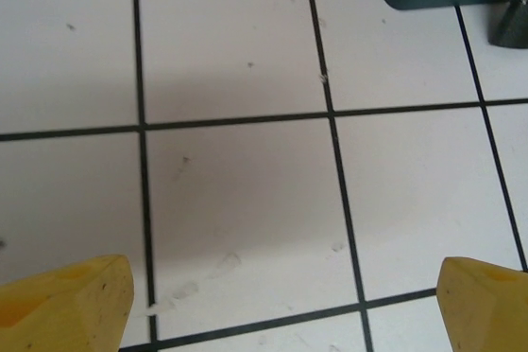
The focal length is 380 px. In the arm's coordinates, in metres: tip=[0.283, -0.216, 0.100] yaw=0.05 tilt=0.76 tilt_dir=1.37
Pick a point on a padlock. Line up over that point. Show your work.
Padlock: pixel (524, 18)
Where the gripper would land: (240, 259)
Error right in the image ≈ 0.164 m
Error up in the image ≈ 0.137 m
Image right, in the arm's axes = (cos(yaw), sin(yaw)) = (cos(0.05), sin(0.05)) = (0.999, 0.050)
Image up, in the arm's axes = (-sin(yaw), cos(yaw)) = (-0.050, 0.999)
Move = error right * image right + error up * image up = 0.164 * (0.999, 0.050) + 0.137 * (-0.050, 0.999) = (0.157, 0.145) m
New position = tip + move = (0.283, -0.216) + (0.157, 0.145) = (0.440, -0.071) m
Length of the move = sqrt(0.157^2 + 0.145^2) = 0.214 m
Lined up to begin with (within 0.02 m)? 0.214 >= 0.02, so no
